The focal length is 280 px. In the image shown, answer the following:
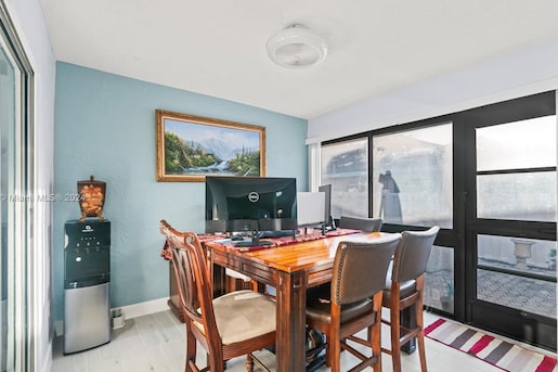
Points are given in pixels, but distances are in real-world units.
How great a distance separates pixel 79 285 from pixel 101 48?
1978 mm

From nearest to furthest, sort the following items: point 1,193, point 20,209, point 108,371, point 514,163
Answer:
point 1,193 → point 20,209 → point 108,371 → point 514,163

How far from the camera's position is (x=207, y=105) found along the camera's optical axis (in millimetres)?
3543

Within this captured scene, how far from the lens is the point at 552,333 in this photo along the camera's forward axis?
209cm

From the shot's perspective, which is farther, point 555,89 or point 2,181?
point 555,89

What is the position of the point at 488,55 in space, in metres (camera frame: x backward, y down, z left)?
(-2.42, -1.15, -1.87)

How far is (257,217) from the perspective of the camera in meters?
2.02

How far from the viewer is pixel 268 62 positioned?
104 inches

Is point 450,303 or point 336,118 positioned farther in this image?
point 336,118

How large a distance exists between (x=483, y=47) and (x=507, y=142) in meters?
0.87

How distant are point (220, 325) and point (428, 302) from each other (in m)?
2.54

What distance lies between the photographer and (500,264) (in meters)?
2.44

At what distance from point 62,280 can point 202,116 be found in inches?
86.2

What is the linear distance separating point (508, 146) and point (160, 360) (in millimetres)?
3500

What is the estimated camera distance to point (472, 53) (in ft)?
7.86

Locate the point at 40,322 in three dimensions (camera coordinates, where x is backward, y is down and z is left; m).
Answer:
(-1.82, 0.88, 1.52)

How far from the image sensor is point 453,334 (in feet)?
7.94

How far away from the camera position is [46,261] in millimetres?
2078

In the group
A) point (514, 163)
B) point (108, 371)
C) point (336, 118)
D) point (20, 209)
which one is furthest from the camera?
point (336, 118)

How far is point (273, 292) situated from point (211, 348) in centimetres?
141

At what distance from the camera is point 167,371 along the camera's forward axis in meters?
2.01

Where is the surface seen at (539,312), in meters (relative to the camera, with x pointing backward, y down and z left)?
(-2.19, 1.08, -2.22)

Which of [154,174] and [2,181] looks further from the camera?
[154,174]
